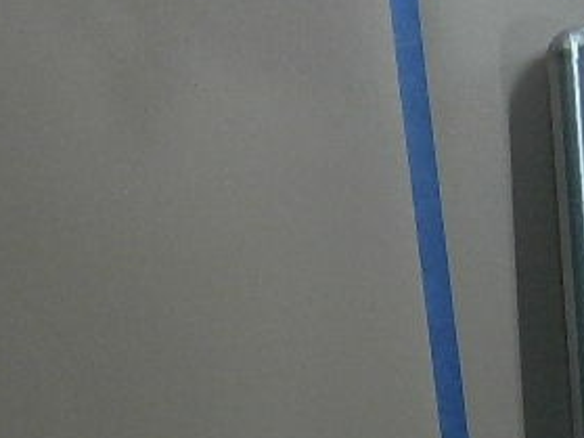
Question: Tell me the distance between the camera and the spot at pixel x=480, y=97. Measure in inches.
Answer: Roughly 13.4 inches

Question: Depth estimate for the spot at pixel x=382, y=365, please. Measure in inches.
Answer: Roughly 13.7 inches

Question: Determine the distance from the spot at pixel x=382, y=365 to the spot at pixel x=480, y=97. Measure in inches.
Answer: Roughly 4.0 inches

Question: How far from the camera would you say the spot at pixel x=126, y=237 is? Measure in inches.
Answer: Roughly 13.7 inches

